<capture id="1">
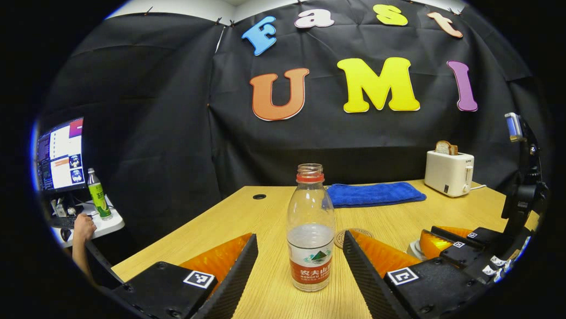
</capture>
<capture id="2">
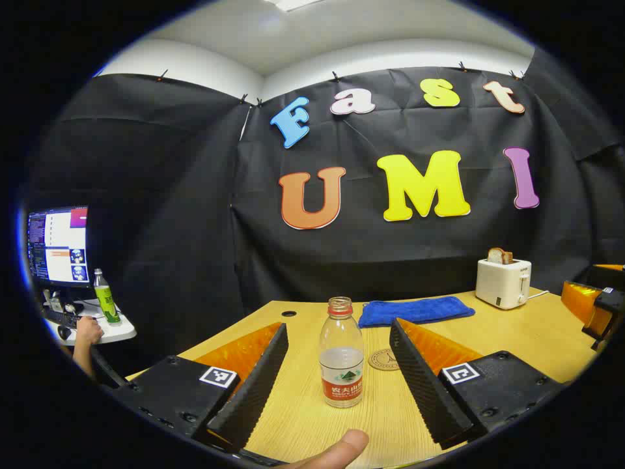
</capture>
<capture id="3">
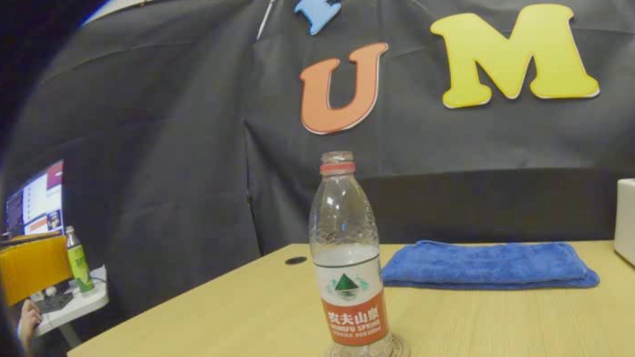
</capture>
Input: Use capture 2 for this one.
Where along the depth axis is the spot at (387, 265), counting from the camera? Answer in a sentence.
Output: In camera coordinates, the spot at (387, 265) has a depth of 699 mm.
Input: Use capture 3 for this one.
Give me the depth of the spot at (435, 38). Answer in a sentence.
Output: The camera is separated from the spot at (435, 38) by 665 mm.
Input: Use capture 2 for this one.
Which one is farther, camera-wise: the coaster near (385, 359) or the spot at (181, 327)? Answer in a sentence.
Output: Between the coaster near (385, 359) and the spot at (181, 327), the more distant from the lens is the spot at (181, 327).
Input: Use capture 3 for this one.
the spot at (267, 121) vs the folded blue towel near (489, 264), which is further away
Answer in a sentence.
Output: For the spot at (267, 121) versus the folded blue towel near (489, 264), the deeper object is the spot at (267, 121).
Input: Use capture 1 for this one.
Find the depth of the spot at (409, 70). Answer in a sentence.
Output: The image puts the spot at (409, 70) at a depth of 508 mm.
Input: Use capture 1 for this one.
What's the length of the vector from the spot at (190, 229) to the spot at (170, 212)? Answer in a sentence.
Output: The Euclidean distance from the spot at (190, 229) to the spot at (170, 212) measures 348 mm.
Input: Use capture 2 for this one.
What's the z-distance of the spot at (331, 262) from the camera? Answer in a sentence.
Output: The distance from the camera to the spot at (331, 262) is 771 mm.
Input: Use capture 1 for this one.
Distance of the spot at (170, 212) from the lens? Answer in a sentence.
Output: From the lens, the spot at (170, 212) is about 629 mm away.
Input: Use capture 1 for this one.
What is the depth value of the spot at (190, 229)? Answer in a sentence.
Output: The camera's distance to the spot at (190, 229) comes out to 393 mm.
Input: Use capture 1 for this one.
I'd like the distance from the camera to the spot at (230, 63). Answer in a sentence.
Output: The camera is separated from the spot at (230, 63) by 793 mm.
